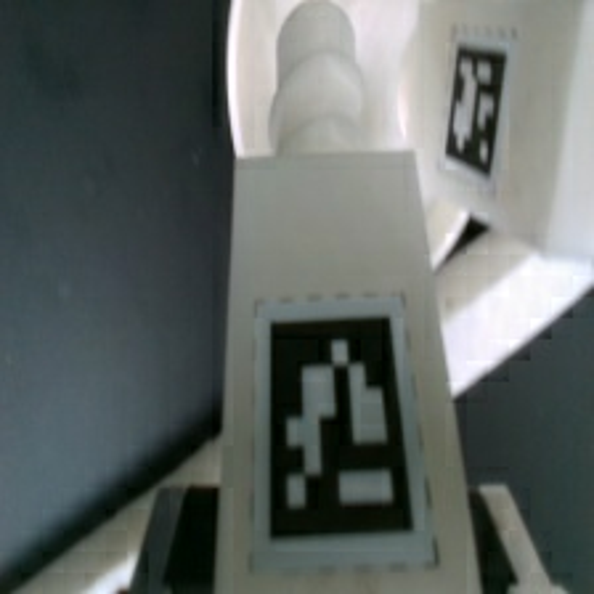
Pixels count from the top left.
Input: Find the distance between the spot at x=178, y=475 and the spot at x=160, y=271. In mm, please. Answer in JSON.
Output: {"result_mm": 56}
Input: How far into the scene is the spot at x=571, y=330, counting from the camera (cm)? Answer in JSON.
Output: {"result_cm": 21.1}
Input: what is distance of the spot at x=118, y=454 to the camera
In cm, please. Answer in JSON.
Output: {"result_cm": 20.0}
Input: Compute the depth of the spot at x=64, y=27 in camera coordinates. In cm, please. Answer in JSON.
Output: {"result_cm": 16.6}
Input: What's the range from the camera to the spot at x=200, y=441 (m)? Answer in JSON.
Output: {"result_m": 0.203}
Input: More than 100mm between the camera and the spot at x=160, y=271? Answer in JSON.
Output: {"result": true}
